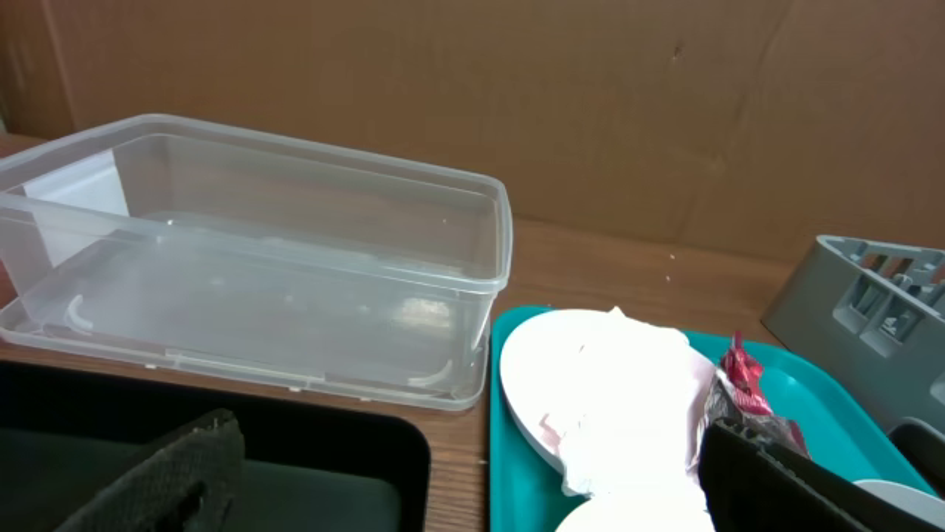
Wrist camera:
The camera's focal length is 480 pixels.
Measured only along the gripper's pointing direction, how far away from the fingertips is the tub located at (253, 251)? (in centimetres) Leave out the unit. 16
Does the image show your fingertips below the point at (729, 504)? no
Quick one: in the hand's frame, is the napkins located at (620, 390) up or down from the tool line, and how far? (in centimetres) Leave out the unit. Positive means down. 17
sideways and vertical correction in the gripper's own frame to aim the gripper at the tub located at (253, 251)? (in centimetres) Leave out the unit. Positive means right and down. [-12, 3]
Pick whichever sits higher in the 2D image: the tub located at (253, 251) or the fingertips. the tub located at (253, 251)
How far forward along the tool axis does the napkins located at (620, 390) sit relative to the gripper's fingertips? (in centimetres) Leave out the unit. 21
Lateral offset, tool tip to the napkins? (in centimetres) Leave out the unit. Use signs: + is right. 11
